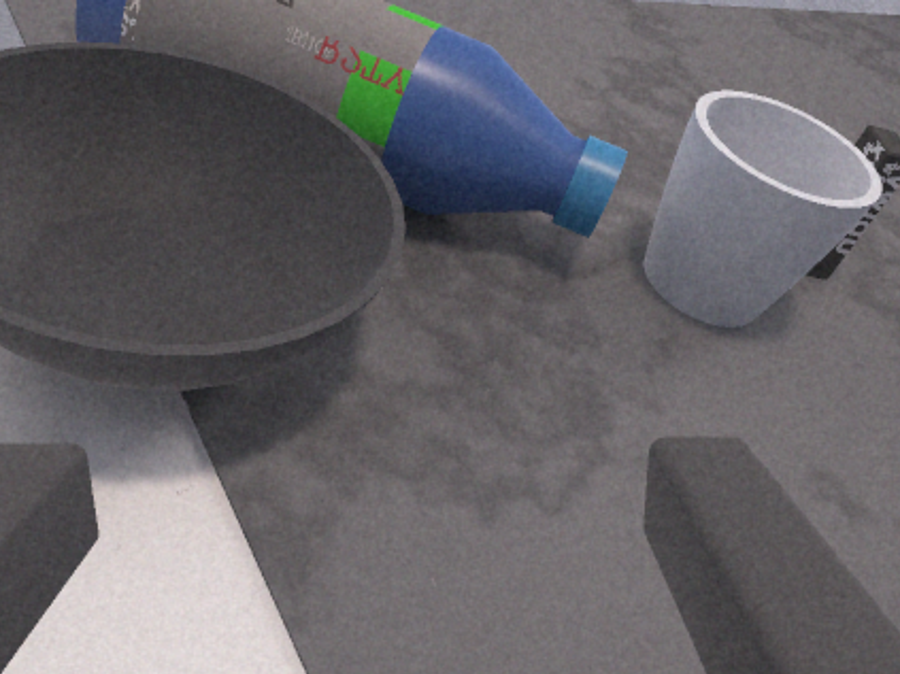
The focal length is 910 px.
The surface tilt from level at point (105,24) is 85 deg.
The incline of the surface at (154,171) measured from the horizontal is 44 deg.
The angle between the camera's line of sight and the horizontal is 40 deg.
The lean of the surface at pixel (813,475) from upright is 90 deg.
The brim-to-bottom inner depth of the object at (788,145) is 5.4 centimetres.
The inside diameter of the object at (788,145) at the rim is 5.6 centimetres.
